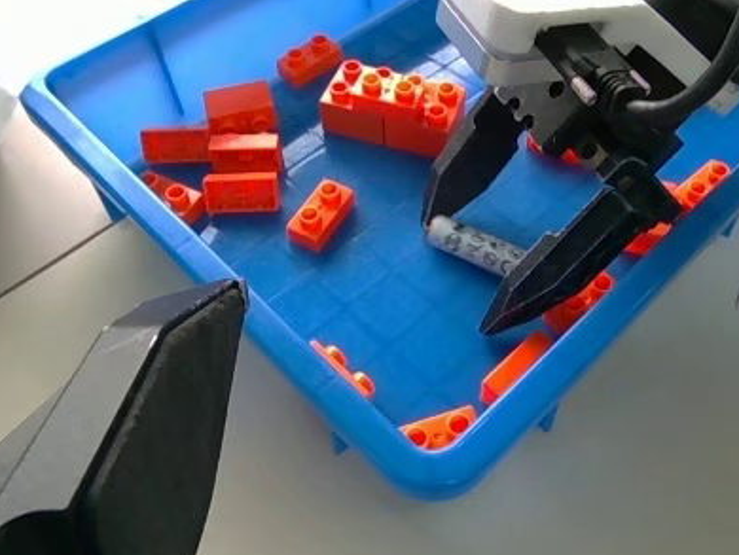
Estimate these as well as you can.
Looking through the camera, the spot at 144,466 is about seven centimetres away.
Depth-wise, of the spot at 273,279 and the spot at 520,304, the nearer is the spot at 520,304.
Of the spot at 14,10 and the spot at 495,529, the shallower in depth is the spot at 495,529.
Between the spot at 520,304 and the spot at 144,466, the distance is twenty centimetres.
By my estimate, the spot at 105,491 is six centimetres from the camera.
